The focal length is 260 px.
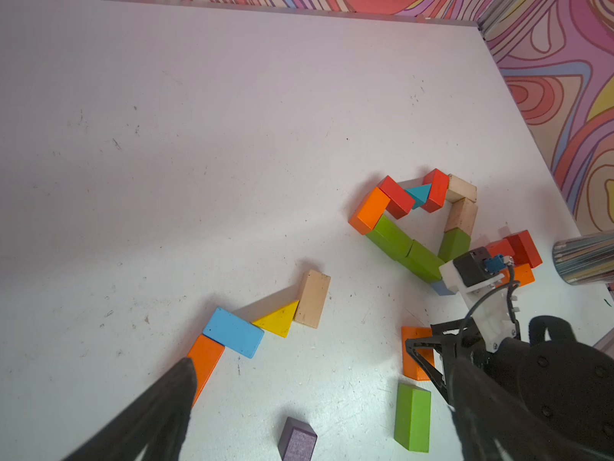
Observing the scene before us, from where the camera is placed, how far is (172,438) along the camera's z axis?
8.6cm

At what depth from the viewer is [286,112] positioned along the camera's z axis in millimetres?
402

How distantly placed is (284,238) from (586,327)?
593 mm

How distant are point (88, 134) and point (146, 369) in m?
0.261

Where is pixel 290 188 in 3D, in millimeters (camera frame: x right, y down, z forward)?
(-23, -56, 371)

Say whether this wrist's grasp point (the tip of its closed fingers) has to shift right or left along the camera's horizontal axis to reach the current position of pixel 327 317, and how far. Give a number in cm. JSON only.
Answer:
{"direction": "right", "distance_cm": 2.2}

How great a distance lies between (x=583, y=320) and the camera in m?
0.466

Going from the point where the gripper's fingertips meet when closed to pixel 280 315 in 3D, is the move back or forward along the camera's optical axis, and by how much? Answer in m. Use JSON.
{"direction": "forward", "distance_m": 0.198}

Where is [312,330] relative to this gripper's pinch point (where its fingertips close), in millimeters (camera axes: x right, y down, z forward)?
(2, 69, 231)

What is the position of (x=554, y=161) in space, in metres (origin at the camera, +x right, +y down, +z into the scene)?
(0.616, -0.162, 0.607)

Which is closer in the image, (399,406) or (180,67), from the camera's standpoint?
(399,406)

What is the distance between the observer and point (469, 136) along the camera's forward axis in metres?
0.510

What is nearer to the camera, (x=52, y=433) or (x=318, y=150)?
(x=52, y=433)

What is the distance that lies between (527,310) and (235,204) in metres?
0.516

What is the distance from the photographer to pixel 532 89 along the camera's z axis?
0.616 m

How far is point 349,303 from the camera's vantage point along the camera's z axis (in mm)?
350

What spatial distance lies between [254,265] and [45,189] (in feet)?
0.768

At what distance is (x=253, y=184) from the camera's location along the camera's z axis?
1.171 ft

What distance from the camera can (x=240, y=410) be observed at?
286mm

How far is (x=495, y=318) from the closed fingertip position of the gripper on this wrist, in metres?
0.244

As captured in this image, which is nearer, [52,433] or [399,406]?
[52,433]

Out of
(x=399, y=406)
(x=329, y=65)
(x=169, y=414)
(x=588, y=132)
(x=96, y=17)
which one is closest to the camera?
(x=169, y=414)

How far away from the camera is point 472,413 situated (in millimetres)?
80

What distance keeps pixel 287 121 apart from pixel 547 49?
66.5 centimetres

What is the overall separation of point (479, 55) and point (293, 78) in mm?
501

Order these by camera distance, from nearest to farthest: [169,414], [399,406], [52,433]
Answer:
1. [169,414]
2. [52,433]
3. [399,406]

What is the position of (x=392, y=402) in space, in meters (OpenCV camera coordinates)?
(0.112, 0.208, 0.332)
